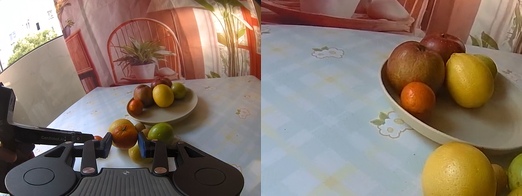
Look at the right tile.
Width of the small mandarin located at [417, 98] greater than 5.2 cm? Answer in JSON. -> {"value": false}
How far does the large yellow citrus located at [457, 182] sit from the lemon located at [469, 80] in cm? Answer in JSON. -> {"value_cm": 14.7}
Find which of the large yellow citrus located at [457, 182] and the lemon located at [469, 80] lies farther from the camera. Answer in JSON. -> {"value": "lemon"}
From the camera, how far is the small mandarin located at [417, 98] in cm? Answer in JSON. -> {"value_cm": 27.2}
